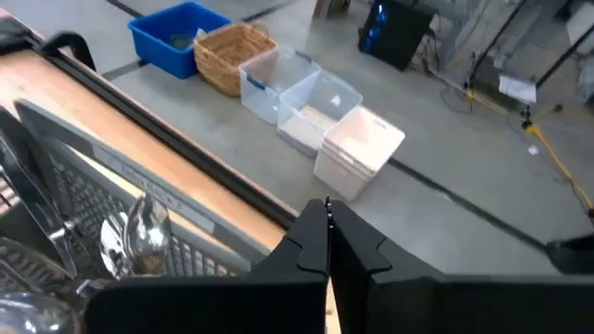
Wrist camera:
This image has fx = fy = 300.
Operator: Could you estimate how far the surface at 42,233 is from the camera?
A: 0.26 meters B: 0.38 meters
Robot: A
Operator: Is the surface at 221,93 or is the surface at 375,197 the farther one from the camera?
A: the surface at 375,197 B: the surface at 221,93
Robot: B
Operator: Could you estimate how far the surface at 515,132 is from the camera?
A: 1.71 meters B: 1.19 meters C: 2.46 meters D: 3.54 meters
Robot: C
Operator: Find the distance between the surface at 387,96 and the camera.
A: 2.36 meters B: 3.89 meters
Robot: A
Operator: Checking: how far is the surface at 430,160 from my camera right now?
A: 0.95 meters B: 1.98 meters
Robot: B
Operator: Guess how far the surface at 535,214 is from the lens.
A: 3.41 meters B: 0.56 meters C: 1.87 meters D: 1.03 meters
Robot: C
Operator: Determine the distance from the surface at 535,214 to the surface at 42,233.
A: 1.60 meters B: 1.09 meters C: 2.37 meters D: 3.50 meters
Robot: C
